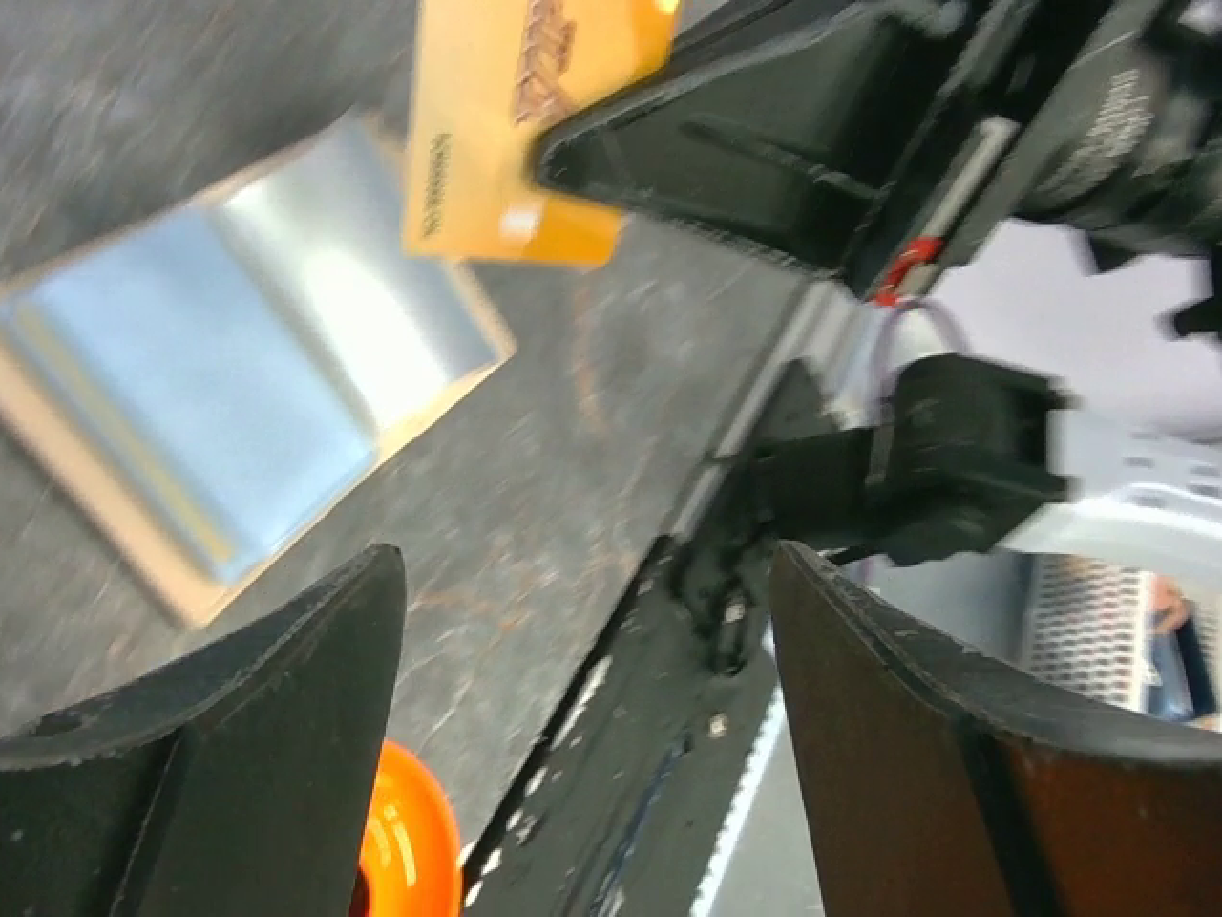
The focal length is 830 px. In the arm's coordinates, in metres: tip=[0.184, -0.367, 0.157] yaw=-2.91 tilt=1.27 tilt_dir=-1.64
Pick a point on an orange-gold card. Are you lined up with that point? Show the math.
Orange-gold card: pixel (524, 134)
Spot straight below the gripper: (249, 616)
Offset right in the picture ≈ -0.003 m
Offset up in the picture ≈ 0.096 m
Picture right, in the arm's axes = (cos(yaw), sin(yaw)) = (cos(-2.91), sin(-2.91)) = (-0.973, -0.230)
Picture up, in the arm's axes = (-sin(yaw), cos(yaw)) = (0.230, -0.973)
Move = offset right * picture right + offset up * picture up = -0.003 * (-0.973, -0.230) + 0.096 * (0.230, -0.973) = (0.025, -0.093) m
Goal = tip + move = (0.184, -0.367) + (0.025, -0.093) = (0.209, -0.460) m
Distance to move = sqrt(0.025^2 + (-0.093)^2) = 0.096 m
Lined up (within 0.02 m)? 0.096 >= 0.02, so no
